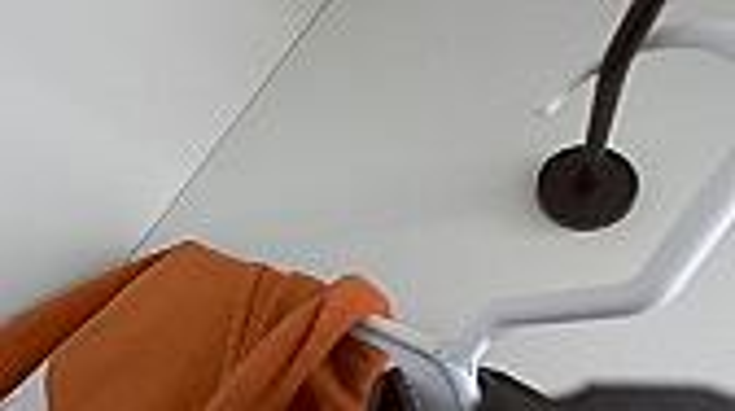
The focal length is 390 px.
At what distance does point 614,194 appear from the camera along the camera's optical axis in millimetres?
191

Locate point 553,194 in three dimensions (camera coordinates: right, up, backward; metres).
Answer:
(0.096, 0.011, -0.196)

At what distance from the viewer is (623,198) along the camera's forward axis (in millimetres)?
190

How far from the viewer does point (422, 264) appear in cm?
21.4

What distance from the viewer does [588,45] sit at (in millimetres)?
225

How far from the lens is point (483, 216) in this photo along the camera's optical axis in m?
0.211

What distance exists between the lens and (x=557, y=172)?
196mm

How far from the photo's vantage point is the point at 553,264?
19.1 cm

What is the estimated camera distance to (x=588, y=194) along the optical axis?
0.191m

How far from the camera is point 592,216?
0.623 feet
